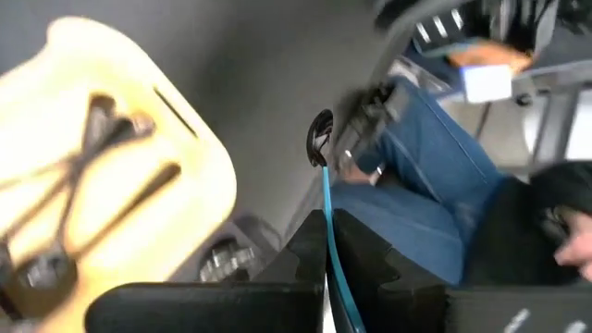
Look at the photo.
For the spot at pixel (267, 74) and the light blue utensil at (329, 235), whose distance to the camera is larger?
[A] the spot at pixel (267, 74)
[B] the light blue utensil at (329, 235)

[A] the spot at pixel (267, 74)

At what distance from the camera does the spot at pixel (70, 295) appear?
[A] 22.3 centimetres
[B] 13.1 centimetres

[A] 22.3 centimetres

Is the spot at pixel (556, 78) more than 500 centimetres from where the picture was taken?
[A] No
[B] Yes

[A] No

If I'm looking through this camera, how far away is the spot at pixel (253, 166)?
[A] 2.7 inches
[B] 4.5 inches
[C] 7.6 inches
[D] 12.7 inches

[D] 12.7 inches

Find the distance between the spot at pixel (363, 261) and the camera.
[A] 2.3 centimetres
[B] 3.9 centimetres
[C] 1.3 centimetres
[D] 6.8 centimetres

[D] 6.8 centimetres

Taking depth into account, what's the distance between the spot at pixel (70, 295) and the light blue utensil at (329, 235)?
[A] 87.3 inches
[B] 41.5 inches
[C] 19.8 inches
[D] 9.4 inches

[D] 9.4 inches

